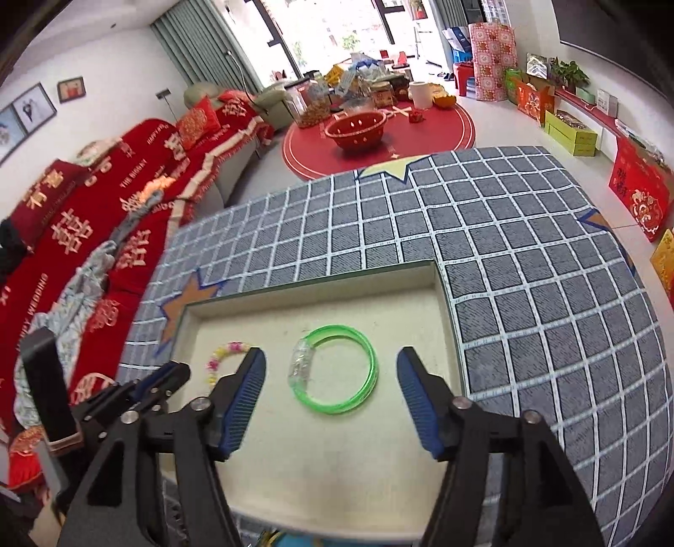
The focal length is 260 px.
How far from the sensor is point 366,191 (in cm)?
34.1

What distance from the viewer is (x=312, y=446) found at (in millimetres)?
180

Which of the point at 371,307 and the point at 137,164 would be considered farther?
the point at 137,164

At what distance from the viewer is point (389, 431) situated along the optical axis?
169 millimetres

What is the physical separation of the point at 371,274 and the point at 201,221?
0.421 m

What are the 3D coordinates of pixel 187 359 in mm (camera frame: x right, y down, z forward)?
(-174, 88, 273)

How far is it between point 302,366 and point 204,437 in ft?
0.514

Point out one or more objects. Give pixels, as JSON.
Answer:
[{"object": "green bangle", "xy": [337, 370]}]

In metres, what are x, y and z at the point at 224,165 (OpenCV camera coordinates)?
(-0.655, -0.756, 1.389)

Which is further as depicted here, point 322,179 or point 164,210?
point 164,210

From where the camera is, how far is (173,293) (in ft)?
1.236

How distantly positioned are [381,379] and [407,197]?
22.6 centimetres

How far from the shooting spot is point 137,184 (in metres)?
1.296

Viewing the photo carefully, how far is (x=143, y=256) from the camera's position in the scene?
85.1cm

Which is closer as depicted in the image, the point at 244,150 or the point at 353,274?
the point at 353,274

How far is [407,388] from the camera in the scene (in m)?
0.099

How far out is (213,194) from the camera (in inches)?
50.24

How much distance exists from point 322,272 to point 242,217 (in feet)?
0.742
